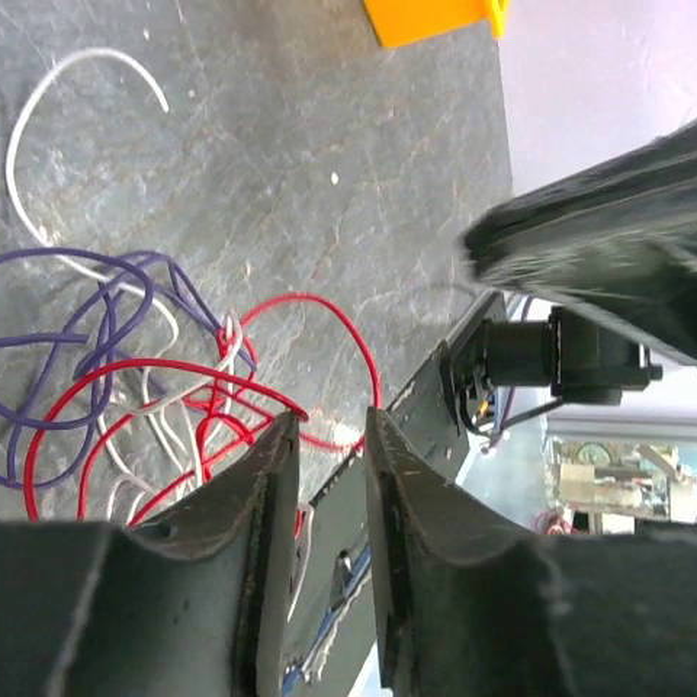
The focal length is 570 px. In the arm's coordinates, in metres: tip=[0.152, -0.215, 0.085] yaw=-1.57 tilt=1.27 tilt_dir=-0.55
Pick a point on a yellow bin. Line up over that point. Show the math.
Yellow bin: pixel (405, 28)
Where the gripper would land: (123, 420)
Offset right in the image ≈ 0.186 m
Offset up in the image ≈ 0.241 m
Image right, in the arm's axes = (cos(yaw), sin(yaw)) = (cos(-1.57), sin(-1.57)) = (0.001, -1.000)
Image up, in the arm's axes = (-sin(yaw), cos(yaw)) = (1.000, 0.001)
Move = offset right × image right + offset up × image up = 0.186 × (0.001, -1.000) + 0.241 × (1.000, 0.001) = (0.241, -0.186) m
Goal = tip + move = (0.152, -0.215) + (0.241, -0.186) = (0.393, -0.401) m
Length of the move = √(0.241² + (-0.186)²) = 0.304 m
Lined up to begin with (within 0.02 m)? 0.304 ≥ 0.02, so no
